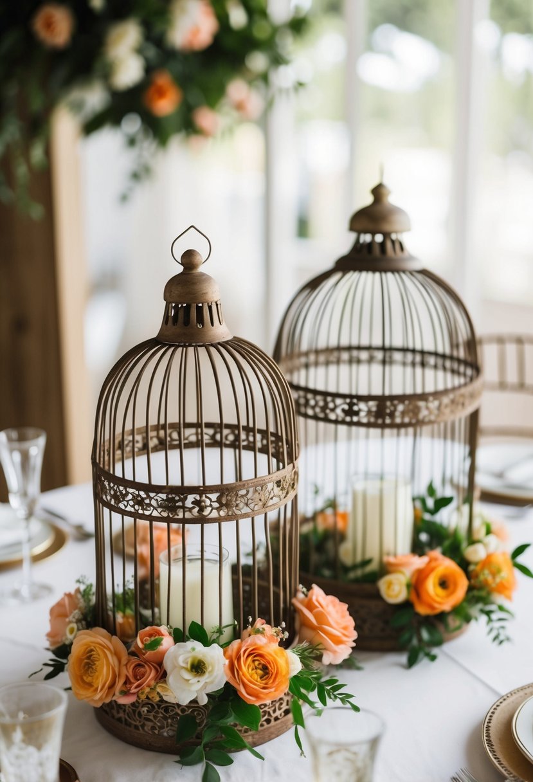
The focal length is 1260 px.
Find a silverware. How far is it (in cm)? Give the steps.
Pixel: (71, 524)
Opposite edges: (42, 507), (93, 536)
Apparent span = √((93 − 42)² + (536 − 507)²) = 59 px
Real span ≈ 6.4 cm
Depth = focal length × real span ÷ apparent span = 1260 × 6.4 ÷ 59 = 136.7 cm
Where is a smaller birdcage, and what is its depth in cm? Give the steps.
Pixel: (194, 495)
Opposite edges: (174, 749), (198, 253)
Apparent span = √((198 − 174)² + (749 − 253)²) = 497 px
Real span ≈ 40.3 cm
Depth = focal length × real span ÷ apparent span = 1260 × 40.3 ÷ 497 = 102.2 cm
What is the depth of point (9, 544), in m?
1.328
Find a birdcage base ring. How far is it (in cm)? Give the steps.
Pixel: (166, 716)
Opposite edges: (99, 723), (292, 721)
Apparent span = √((292 − 99)² + (723 − 721)²) = 193 px
Real span ≈ 14.9 cm
Depth = focal length × real span ÷ apparent span = 1260 × 14.9 ÷ 193 = 97.3 cm
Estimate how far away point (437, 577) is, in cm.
111.1
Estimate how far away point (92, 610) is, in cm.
104.6
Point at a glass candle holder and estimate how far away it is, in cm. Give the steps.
Pixel: (197, 588)
Opposite edges: (181, 546), (222, 642)
Apparent span = √((222 − 181)² + (642 − 546)²) = 104 px
Real span ≈ 8.4 cm
Depth = focal length × real span ÷ apparent span = 1260 × 8.4 ÷ 104 = 101.8 cm
